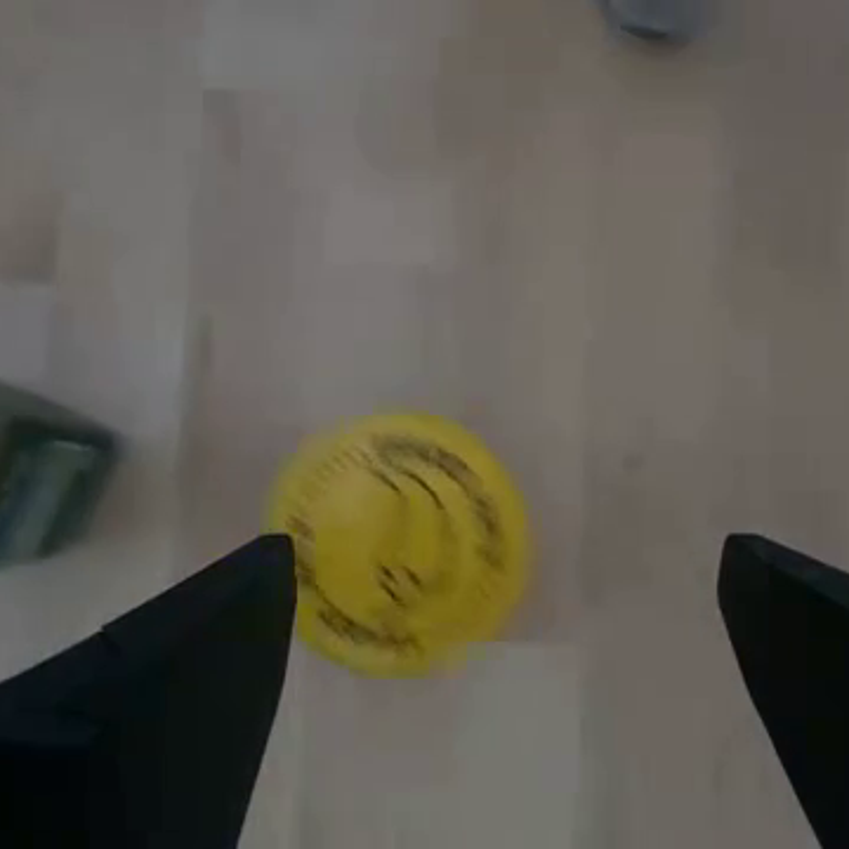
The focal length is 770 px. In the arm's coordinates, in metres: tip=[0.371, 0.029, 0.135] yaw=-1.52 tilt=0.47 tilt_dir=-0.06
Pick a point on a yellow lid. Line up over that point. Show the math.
Yellow lid: at (395, 538)
Going straight down, the gripper lands at: (487, 544)
Offset right in the image ≈ -0.017 m
Offset up in the image ≈ 0.001 m
Image right, in the arm's axes = (cos(yaw), sin(yaw)) = (cos(-1.52), sin(-1.52)) = (0.051, -0.999)
Image up, in the arm's axes = (-sin(yaw), cos(yaw)) = (0.999, 0.051)
Move = offset right × image right + offset up × image up = -0.017 × (0.051, -0.999) + 0.001 × (0.999, 0.051) = (0.000, 0.017) m
Target = tip + move = (0.371, 0.029) + (0.000, 0.017) = (0.371, 0.046) m
Distance to move = √(0.000² + 0.017²) = 0.017 m
Lined up to begin with (within 0.02 m)? 0.017 < 0.02, so yes
